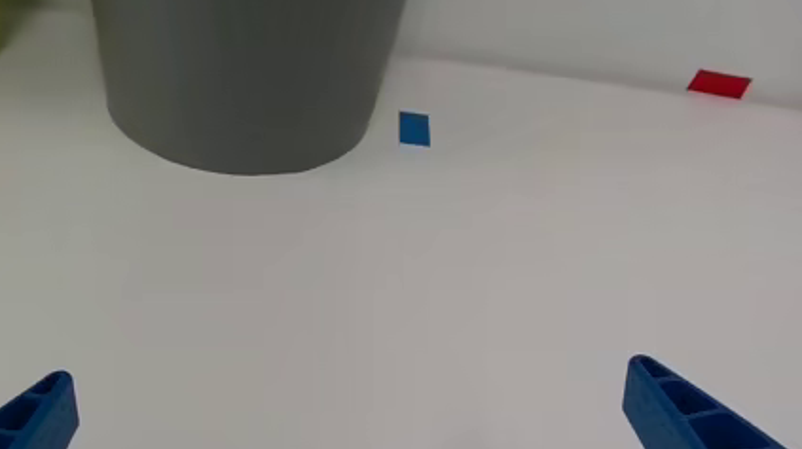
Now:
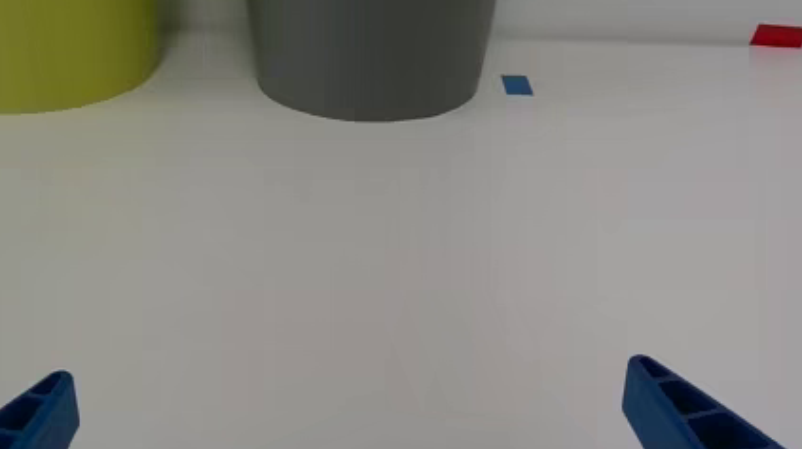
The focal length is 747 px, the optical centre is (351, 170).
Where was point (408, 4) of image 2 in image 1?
[275, 50]
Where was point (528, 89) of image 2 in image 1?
[426, 137]
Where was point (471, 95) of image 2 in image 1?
[360, 137]
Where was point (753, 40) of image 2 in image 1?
[691, 86]
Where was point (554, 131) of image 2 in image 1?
[440, 208]
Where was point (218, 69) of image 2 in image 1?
[67, 70]
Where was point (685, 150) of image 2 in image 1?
[584, 251]
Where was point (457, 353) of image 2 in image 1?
out of view
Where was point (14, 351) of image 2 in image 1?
out of view
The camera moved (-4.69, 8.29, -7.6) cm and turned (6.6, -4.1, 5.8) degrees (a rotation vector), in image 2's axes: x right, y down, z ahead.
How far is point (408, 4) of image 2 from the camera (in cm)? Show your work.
In image 1: (275, 50)
Lens distortion: small
Without the rotation = (275, 50) rotated by (-6.6, 4.1, -5.8) degrees = (322, 143)
Shift in y = 143 - 4 = 139 px
Pixels from centre = 143 - 170 = -27 px
Depth = (focal length * move down - pixels from centre * move ahead) / shift = (747 * 8.29 - (-27) * (-7.6)) / 139 = (6192.63 - 205.2) / 139 = 5987.43 / 139 = 43.1 cm
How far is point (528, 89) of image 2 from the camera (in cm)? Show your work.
In image 1: (426, 137)
Lens distortion: small
Without the rotation = (426, 137) rotated by (-6.6, 4.1, -5.8) degrees = (481, 213)
Shift in y = 213 - 89 = 124 px
Pixels from centre = 213 - 170 = 43 px
Depth = (focal length * move down - pixels from centre * move ahead) / shift = (747 * 8.29 - 43 * (-7.6)) / 124 = (6192.63 - (-326.8)) / 124 = 6519.43 / 124 = 52.6 cm
